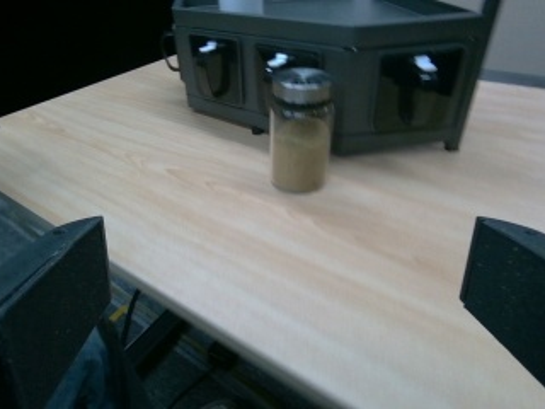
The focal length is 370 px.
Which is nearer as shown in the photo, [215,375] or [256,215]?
[256,215]

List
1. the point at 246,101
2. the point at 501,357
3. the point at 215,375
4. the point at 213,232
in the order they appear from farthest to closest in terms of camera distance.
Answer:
the point at 215,375 → the point at 246,101 → the point at 213,232 → the point at 501,357

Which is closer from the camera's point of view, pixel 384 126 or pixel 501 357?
pixel 501 357

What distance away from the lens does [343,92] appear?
379 mm

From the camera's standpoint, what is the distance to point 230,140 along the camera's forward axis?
0.47 meters

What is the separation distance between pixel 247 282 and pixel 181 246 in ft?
0.23

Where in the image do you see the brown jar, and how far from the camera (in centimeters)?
(300, 130), 34.5 centimeters

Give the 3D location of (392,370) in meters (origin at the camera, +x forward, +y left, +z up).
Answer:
(0.220, -0.070, -0.097)

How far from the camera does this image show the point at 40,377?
62 mm

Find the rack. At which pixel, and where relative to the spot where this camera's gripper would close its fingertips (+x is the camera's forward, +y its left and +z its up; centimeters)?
[351, 51], offset (24.0, -7.2, 15.0)

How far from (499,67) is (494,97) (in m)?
1.10

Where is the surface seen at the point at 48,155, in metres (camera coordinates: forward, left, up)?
(0.447, 0.281, 0.061)

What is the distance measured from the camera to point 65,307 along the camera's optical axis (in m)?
0.07

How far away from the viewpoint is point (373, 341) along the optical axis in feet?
0.77

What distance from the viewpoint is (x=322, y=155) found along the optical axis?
362 mm

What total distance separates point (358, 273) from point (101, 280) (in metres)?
0.23

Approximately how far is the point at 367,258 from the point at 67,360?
0.833 feet

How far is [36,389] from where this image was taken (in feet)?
0.20

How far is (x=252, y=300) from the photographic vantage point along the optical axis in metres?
0.26
